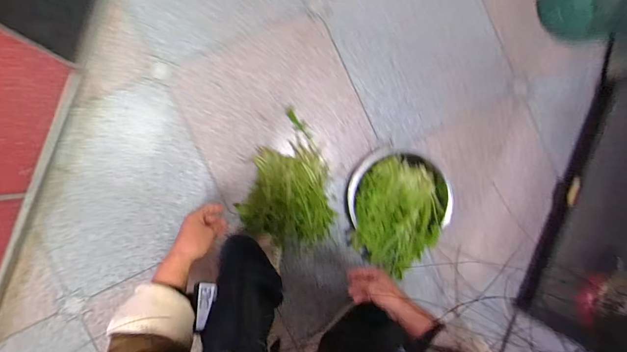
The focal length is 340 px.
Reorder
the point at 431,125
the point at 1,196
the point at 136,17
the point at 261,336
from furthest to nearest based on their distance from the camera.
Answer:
the point at 431,125 > the point at 136,17 > the point at 1,196 > the point at 261,336

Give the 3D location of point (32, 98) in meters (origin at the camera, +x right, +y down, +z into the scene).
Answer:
(-0.711, -0.197, 0.860)

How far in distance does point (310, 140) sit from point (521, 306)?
3.107 ft

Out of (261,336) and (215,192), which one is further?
(215,192)

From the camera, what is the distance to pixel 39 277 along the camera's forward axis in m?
1.07

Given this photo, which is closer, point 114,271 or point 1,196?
point 1,196

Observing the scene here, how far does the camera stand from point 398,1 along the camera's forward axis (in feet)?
3.74

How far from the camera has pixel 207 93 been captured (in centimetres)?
110.8

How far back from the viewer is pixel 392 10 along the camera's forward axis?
1.15m

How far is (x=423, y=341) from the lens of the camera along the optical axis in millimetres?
547

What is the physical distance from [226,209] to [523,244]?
3.384 feet

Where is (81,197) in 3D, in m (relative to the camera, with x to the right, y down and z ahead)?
(-0.728, 0.067, 1.066)

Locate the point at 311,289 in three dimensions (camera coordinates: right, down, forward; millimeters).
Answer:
(-8, 387, 1163)

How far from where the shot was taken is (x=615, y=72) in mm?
1295

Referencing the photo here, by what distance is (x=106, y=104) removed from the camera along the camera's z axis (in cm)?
106.3

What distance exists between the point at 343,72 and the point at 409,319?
837 mm

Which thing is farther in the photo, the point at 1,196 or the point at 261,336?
the point at 1,196

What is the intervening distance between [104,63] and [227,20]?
404mm

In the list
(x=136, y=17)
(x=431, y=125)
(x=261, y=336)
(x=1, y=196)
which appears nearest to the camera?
(x=261, y=336)

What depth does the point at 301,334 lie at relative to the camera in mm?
1138

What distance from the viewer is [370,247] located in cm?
106.3

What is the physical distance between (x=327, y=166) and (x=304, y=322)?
0.53 m

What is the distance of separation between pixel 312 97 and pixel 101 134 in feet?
2.22
